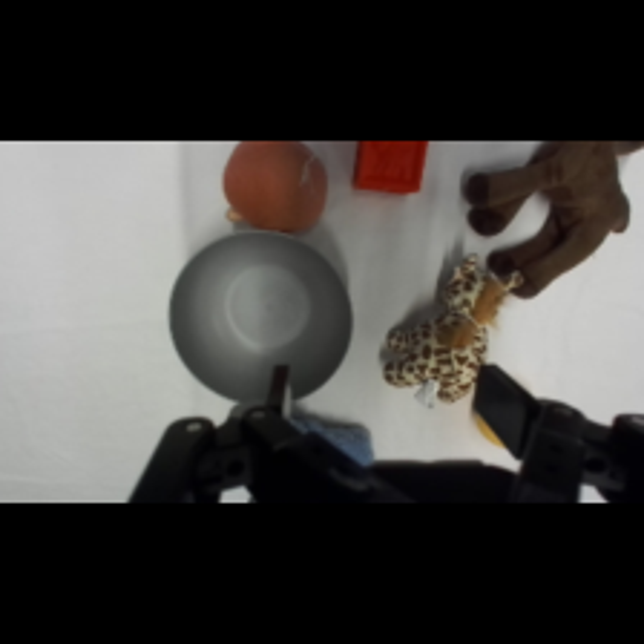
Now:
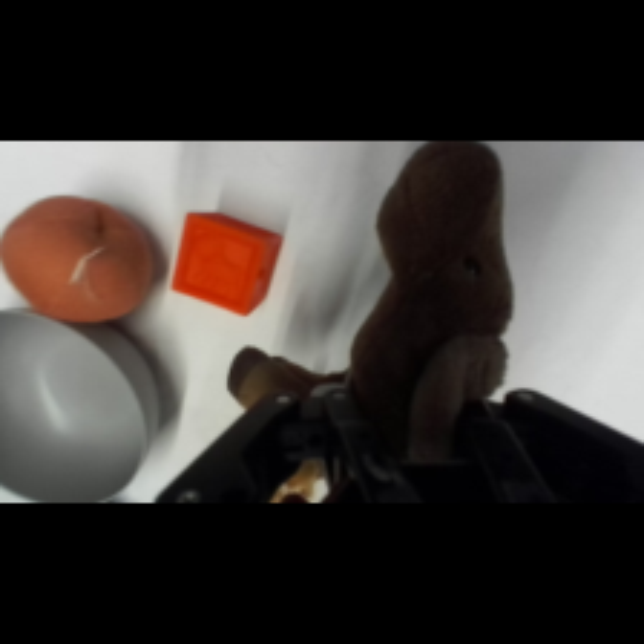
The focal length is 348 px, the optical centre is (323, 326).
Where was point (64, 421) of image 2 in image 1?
[252, 343]
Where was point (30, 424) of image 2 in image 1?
[228, 349]
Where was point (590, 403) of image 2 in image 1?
out of view
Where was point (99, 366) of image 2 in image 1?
[276, 286]
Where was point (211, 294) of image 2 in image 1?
[390, 179]
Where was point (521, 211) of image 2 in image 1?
out of view
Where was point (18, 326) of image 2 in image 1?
[220, 258]
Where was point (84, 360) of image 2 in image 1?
[264, 284]
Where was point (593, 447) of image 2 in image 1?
on the gripper
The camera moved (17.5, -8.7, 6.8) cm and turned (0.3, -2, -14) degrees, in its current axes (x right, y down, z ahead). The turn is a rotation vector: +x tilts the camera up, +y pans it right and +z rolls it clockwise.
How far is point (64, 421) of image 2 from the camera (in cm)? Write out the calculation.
Same point in image 1: (252, 343)
Lens distortion: small
Without the rotation = (252, 343) rotated by (-0.3, 2, 14) degrees = (262, 329)
Parallax in x = 262 − 64 = 198 px
Pixels from centre = 262 − 323 = -61 px
Depth = (focal length × move right − pixels from centre × move ahead) / parallax = (348 × 17.5 − (-61) × 6.8) / 198 = (6090 − (-414.8)) / 198 = 6504.8 / 198 = 32.9 cm
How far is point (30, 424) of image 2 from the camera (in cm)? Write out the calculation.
Same point in image 1: (228, 349)
Lens distortion: small
Without the rotation = (228, 349) rotated by (-0.3, 2, 14) degrees = (238, 329)
Parallax in x = 238 − 30 = 208 px
Pixels from centre = 238 − 323 = -85 px
Depth = (focal length × move right − pixels from centre × move ahead) / parallax = (348 × 17.5 − (-85) × 6.8) / 208 = (6090 − (-578)) / 208 = 6668 / 208 = 32.1 cm
